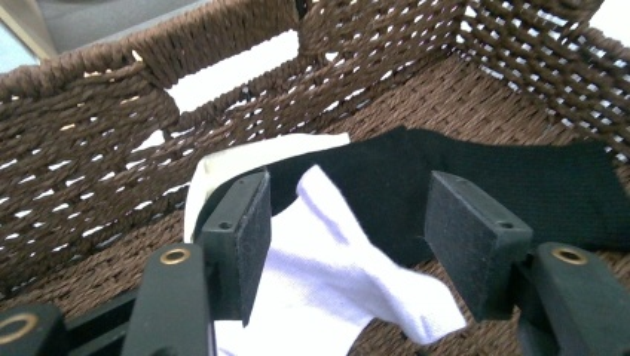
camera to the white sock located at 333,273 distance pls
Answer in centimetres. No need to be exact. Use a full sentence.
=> From the viewpoint of this photo, the white sock located at 333,273 is 15cm away.
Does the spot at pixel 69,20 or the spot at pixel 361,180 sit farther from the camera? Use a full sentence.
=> Comparing the spot at pixel 361,180 and the spot at pixel 69,20, the more distant object is the spot at pixel 69,20.
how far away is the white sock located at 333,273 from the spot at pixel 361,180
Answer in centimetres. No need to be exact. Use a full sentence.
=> The spot at pixel 361,180 and the white sock located at 333,273 are 6cm apart.
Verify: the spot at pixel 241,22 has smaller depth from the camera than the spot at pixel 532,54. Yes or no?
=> yes
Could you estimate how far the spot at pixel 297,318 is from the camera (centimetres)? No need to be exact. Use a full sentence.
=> Looking through the camera, the spot at pixel 297,318 is about 17cm away.
